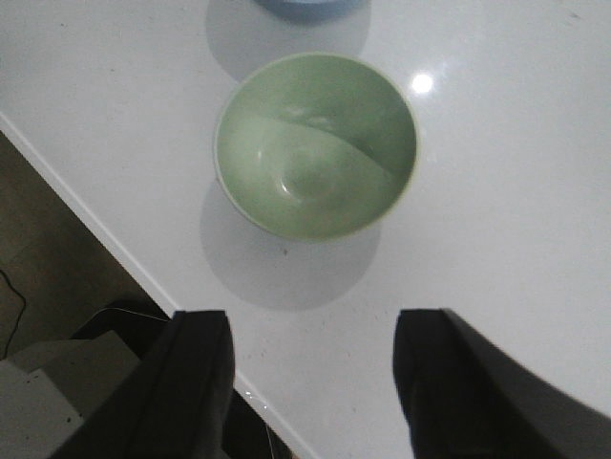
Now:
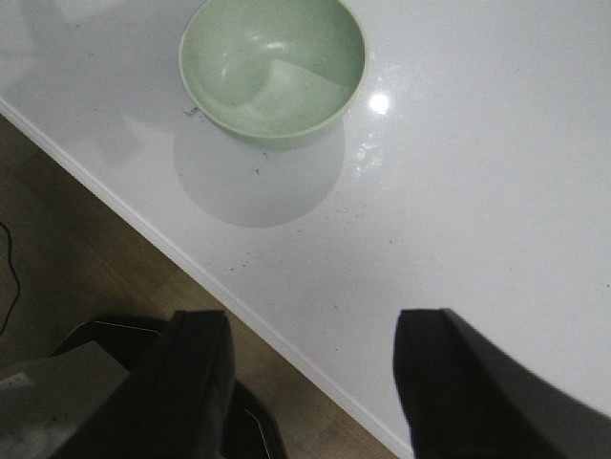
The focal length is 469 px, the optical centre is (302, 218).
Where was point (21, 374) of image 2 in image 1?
[40, 371]
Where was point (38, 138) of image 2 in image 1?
[63, 190]
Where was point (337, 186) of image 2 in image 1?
[368, 277]
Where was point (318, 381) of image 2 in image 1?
out of view
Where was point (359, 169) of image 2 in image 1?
[393, 259]
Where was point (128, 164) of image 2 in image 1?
[153, 230]
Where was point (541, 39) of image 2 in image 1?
out of view
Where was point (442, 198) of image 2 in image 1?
[480, 302]
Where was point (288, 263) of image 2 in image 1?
[308, 357]
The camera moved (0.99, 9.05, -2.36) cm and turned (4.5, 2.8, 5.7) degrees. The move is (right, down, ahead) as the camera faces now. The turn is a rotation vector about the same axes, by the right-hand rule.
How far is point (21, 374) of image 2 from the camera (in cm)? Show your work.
Match in image 1: (40, 371)
Lens distortion: small
Corrected for the turn = (40, 371) rotated by (-4.5, -2.8, -5.7) degrees = (20, 446)
Shift in y = 446 - 374 = 72 px
Pixels from centre = 446 - 218 = 228 px
Depth = (focal length × move down - pixels from centre × move ahead) / shift = (469 × 9.05 - 228 × (-2.36)) / 72 = (4244.45 - (-538.08)) / 72 = 4782.53 / 72 = 66.4 cm
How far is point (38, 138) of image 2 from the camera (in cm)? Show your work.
Match in image 1: (63, 190)
Lens distortion: small
Corrected for the turn = (63, 190) rotated by (-4.5, -2.8, -5.7) degrees = (33, 252)
Shift in y = 252 - 138 = 114 px
Pixels from centre = 252 - 218 = 34 px
Depth = (focal length × move down - pixels from centre × move ahead) / shift = (469 × 9.05 - 34 × (-2.36)) / 114 = (4244.45 - (-80.24)) / 114 = 4324.69 / 114 = 37.9 cm
